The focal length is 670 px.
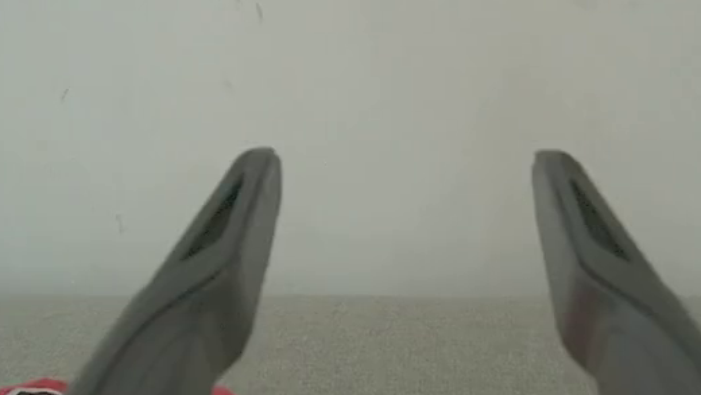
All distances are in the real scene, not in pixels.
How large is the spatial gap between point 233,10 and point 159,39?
0.069m

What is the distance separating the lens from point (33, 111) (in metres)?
0.597

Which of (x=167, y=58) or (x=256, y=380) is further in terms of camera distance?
(x=167, y=58)

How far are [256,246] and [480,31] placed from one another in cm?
45.2

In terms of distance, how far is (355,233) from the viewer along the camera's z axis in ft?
2.020

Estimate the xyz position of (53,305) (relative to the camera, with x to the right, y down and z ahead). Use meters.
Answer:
(-0.215, 0.076, 0.520)

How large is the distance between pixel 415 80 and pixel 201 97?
0.598ft

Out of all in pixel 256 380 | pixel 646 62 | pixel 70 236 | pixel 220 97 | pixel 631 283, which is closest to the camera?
pixel 631 283

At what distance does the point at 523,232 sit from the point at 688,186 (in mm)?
146

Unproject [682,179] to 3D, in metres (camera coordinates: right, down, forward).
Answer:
(0.283, -0.013, 0.552)

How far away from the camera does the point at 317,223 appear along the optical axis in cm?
61.5

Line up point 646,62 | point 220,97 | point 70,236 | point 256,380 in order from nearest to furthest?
point 256,380 → point 646,62 → point 220,97 → point 70,236

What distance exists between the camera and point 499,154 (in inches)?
22.10

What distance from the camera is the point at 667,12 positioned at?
19.09 inches

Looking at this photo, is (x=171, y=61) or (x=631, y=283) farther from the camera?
(x=171, y=61)

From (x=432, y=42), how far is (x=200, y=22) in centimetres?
18.9

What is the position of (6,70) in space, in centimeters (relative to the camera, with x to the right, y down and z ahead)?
(-29.4, -10.9, 58.0)

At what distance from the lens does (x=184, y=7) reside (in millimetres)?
533

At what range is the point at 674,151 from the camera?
1.772 ft

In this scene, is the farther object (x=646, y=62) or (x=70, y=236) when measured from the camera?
(x=70, y=236)

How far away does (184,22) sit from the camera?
0.539 m

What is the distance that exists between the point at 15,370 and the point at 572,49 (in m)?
0.442

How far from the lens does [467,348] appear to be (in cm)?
44.0
